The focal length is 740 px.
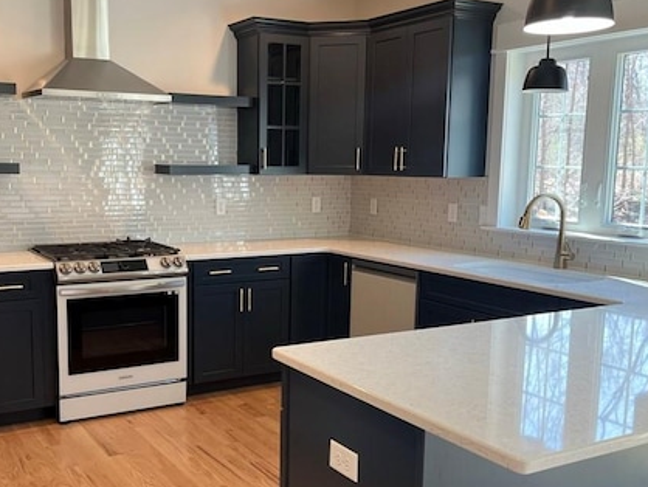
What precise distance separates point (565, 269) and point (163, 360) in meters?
2.31

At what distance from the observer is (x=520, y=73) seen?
452 cm

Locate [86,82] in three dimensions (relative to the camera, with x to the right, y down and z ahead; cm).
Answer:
(-133, -90, 410)

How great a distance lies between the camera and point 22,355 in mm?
3861

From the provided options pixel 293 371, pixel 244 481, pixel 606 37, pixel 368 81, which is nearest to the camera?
pixel 293 371

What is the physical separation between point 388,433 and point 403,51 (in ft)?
10.9

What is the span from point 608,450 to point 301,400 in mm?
858

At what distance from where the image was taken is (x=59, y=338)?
3923 millimetres

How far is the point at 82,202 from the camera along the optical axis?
179 inches

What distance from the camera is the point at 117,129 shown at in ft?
15.1

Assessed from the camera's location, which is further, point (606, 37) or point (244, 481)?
point (606, 37)

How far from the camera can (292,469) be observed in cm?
219

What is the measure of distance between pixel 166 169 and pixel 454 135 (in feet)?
5.82

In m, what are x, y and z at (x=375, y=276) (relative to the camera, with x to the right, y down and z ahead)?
(0.31, 0.20, 4.55)

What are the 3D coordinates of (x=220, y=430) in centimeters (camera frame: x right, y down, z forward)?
(-56, 102, 399)

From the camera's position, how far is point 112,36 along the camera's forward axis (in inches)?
181

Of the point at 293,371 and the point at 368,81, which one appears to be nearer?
the point at 293,371

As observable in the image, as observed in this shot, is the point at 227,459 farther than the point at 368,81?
No

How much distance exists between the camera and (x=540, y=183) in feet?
14.6

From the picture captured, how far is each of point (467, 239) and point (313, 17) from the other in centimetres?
196

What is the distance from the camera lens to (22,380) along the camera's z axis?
153 inches

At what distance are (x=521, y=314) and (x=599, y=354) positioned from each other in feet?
4.63

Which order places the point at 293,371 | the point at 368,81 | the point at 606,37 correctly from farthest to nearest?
the point at 368,81, the point at 606,37, the point at 293,371
